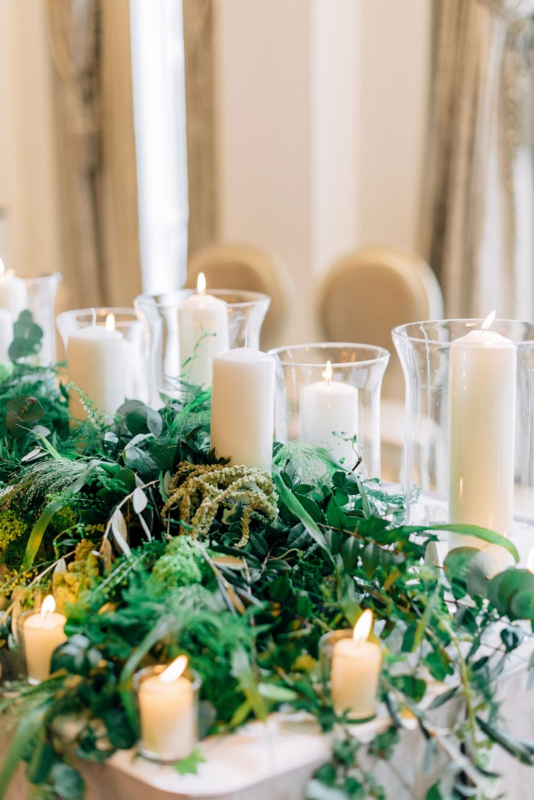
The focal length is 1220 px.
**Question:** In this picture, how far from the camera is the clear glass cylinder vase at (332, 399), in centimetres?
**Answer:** 144.9 centimetres

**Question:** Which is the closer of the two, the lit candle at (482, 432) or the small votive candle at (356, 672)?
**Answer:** the small votive candle

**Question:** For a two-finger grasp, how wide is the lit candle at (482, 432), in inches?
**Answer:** 2.6 inches

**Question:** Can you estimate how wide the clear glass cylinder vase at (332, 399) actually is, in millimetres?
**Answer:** 160 millimetres

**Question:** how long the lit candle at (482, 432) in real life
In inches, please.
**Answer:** 9.7 inches

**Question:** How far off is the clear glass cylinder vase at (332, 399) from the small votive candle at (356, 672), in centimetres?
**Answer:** 44.8 centimetres

